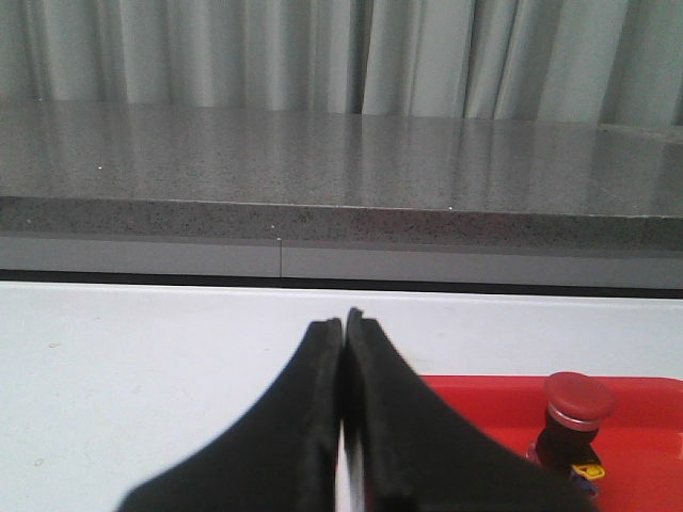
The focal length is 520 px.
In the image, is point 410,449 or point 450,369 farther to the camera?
point 450,369

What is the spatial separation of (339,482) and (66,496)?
20.2 cm

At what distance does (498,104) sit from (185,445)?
942mm

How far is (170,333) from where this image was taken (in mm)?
486

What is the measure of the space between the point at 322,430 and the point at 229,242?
19.65 inches

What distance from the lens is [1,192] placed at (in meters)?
0.539

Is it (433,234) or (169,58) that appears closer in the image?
(433,234)

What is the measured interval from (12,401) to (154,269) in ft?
0.665

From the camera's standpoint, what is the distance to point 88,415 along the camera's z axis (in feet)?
1.262

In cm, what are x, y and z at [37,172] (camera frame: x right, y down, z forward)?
(-35.3, -7.0, 61.1)

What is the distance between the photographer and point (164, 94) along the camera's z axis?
1.084m

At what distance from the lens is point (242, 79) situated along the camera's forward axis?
1.076m

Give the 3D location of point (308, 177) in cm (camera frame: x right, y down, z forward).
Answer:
(-4.1, -6.7, 63.6)

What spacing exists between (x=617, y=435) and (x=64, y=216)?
1.757ft

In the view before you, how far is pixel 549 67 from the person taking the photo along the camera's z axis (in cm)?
105.9

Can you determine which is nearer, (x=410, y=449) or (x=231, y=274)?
(x=410, y=449)

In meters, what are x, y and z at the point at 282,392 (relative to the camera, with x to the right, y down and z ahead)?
(-0.010, 0.027, 0.087)

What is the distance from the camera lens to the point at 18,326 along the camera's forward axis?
0.487 metres

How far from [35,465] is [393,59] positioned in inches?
35.63

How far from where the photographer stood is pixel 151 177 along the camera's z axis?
2.002 feet

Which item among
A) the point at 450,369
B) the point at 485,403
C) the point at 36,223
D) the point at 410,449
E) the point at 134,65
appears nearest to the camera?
the point at 410,449

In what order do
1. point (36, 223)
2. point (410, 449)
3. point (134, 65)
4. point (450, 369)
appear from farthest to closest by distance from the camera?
point (134, 65) > point (36, 223) > point (450, 369) > point (410, 449)

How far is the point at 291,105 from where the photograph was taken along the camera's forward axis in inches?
42.34
